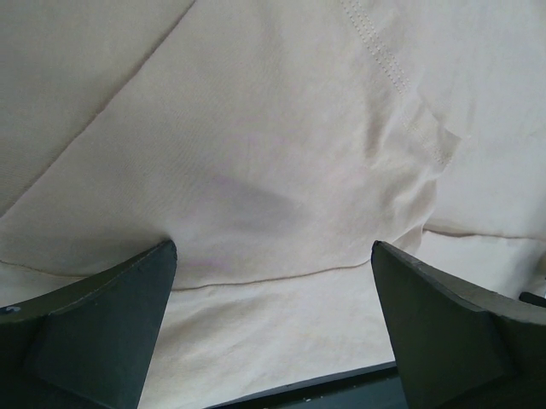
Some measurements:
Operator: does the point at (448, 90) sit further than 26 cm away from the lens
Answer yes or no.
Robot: no
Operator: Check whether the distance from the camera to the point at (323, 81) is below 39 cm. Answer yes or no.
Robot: yes
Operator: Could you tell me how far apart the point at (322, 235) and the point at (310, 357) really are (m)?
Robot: 0.09 m
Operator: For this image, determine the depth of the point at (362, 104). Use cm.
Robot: 17 cm
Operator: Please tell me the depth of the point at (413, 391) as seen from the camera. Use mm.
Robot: 105 mm
